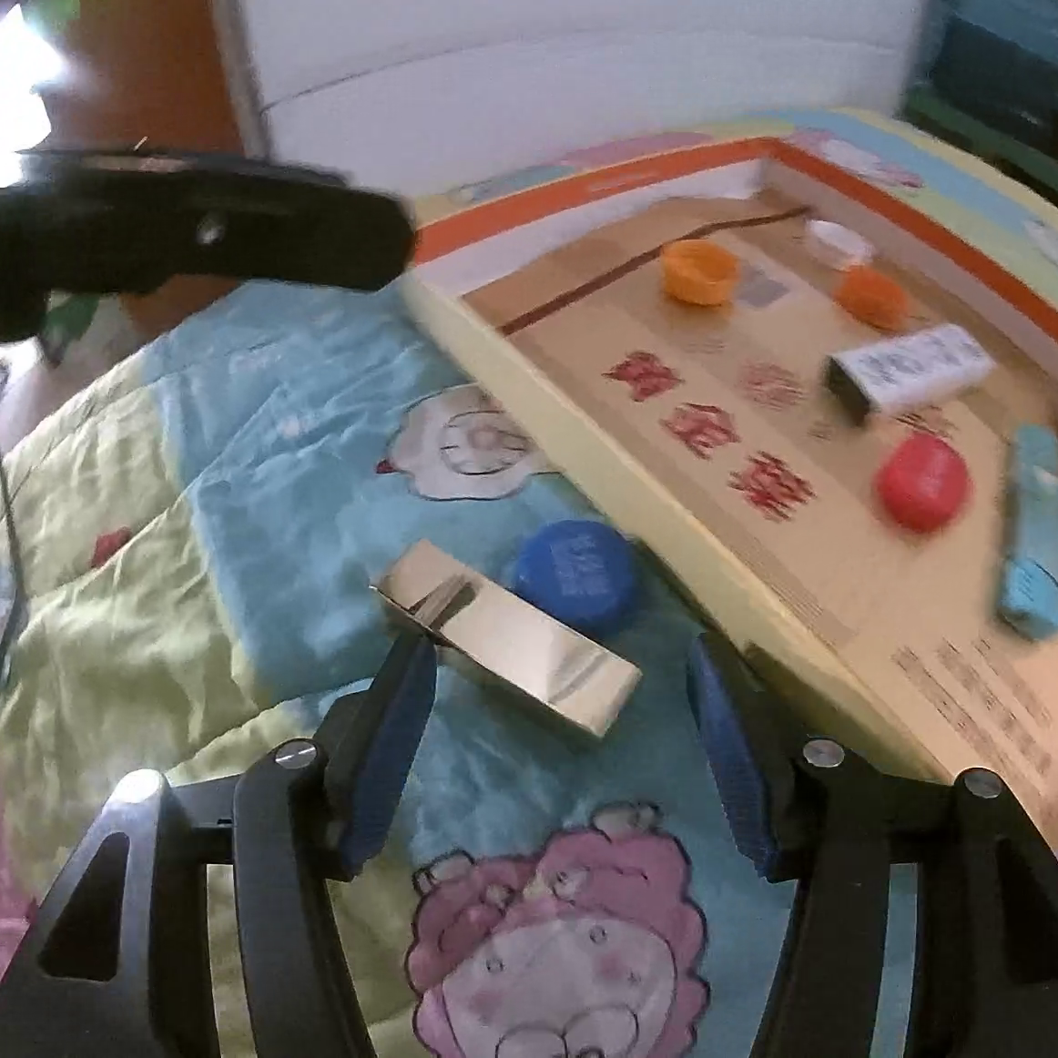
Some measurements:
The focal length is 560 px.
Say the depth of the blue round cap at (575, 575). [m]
Approx. 0.128 metres.
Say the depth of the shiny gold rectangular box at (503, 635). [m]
Approx. 0.116 metres.
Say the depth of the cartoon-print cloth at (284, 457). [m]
Approx. 0.164 metres.
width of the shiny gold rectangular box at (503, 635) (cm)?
Approx. 1.8 centimetres.
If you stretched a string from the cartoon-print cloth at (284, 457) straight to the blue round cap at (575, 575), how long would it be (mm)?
Approx. 103 millimetres.
